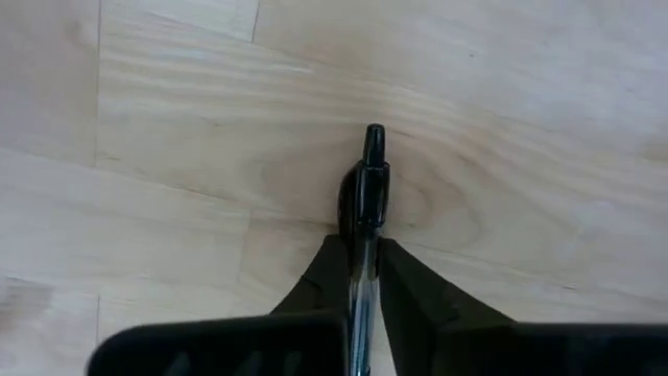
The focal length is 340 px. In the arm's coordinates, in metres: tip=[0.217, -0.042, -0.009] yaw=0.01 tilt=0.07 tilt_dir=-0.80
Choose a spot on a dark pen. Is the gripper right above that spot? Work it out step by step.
Dark pen: at (364, 198)
Spot straight below the gripper: (366, 246)
Offset right in the picture ≈ -0.002 m
Offset up in the picture ≈ 0.019 m
Picture right, in the arm's axes = (cos(yaw), sin(yaw)) = (cos(0.01), sin(0.01)) = (1.000, 0.010)
Picture up, in the arm's axes = (-sin(yaw), cos(yaw)) = (-0.010, 1.000)
Move = offset right × picture right + offset up × picture up = -0.002 × (1.000, 0.010) + 0.019 × (-0.010, 1.000) = (-0.002, 0.019) m
Goal = tip + move = (0.217, -0.042) + (-0.002, 0.019) = (0.215, -0.023) m
Distance to move = √((-0.002)² + 0.019²) = 0.019 m
Lined up (within 0.02 m)? 0.019 < 0.02, so yes
